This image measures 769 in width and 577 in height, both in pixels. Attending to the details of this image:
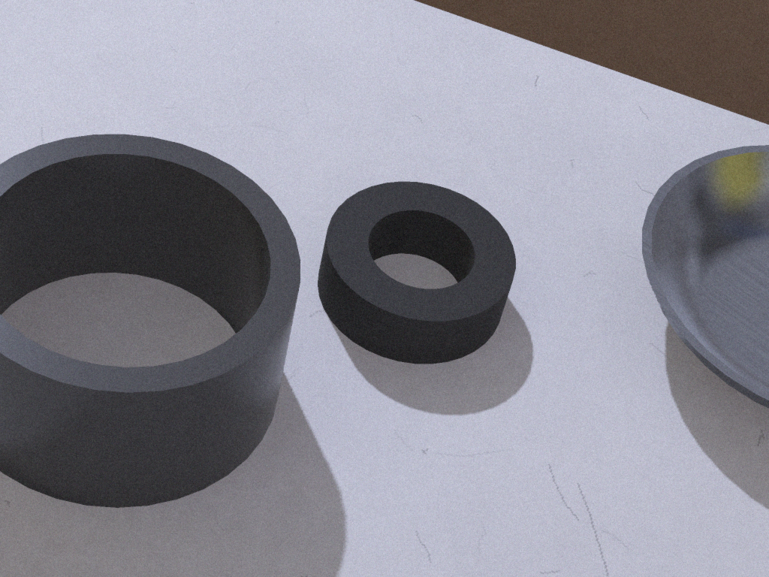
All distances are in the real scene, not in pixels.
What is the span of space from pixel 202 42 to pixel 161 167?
12.0cm

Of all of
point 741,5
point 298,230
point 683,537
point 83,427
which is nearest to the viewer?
point 83,427

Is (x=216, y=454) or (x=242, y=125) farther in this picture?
(x=242, y=125)

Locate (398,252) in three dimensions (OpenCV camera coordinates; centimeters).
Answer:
(0.4, -1.1, 53.9)

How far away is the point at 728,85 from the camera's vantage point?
983 mm

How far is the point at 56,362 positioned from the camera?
1.401 feet

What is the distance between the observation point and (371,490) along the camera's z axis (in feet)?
1.563

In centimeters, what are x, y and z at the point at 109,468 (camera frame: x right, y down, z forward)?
(-7.0, 4.6, 44.6)

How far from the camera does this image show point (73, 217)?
49.3 cm

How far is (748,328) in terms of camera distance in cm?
53.7

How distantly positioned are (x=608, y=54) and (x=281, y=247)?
0.565m

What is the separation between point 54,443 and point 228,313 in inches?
3.22

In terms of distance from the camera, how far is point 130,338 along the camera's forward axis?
1.636 feet

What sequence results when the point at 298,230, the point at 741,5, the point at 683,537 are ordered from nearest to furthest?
1. the point at 683,537
2. the point at 298,230
3. the point at 741,5

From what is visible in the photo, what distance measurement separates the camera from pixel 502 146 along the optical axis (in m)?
0.581

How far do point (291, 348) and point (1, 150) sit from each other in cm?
11.5

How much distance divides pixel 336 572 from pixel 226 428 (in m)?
0.047

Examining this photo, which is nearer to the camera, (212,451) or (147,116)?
(212,451)

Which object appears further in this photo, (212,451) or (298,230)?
(298,230)

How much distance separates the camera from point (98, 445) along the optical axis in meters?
0.439

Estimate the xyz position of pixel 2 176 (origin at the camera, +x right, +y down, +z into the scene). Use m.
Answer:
(-0.102, -0.030, 0.467)

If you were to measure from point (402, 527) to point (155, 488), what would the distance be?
0.219 feet

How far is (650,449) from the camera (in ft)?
1.650
